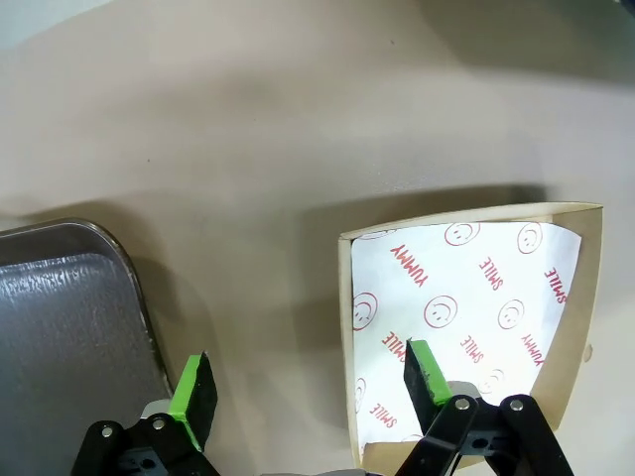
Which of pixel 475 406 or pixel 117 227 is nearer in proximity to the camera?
pixel 475 406

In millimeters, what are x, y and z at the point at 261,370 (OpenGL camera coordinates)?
(-28, -65, -173)

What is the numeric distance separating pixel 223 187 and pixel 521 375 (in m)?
0.198

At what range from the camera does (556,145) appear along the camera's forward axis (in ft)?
0.513

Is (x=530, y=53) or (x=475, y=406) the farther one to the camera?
(x=530, y=53)

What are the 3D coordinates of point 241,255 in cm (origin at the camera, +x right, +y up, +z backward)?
(-3.4, -0.6, -16.0)

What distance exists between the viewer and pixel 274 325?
6.63 inches

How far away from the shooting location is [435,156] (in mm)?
155

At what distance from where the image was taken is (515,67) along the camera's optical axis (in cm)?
14.7

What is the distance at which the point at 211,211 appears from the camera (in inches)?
6.08

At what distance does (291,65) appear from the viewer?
14.3cm

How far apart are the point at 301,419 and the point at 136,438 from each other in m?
0.118

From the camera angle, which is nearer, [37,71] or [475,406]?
[475,406]

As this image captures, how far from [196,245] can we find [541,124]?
182 mm

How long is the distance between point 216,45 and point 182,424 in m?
0.148

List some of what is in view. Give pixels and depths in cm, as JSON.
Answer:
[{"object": "empty lined box", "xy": [466, 316], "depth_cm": 17.1}]

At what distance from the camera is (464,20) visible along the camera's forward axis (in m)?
0.141

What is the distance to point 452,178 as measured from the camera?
6.20 inches
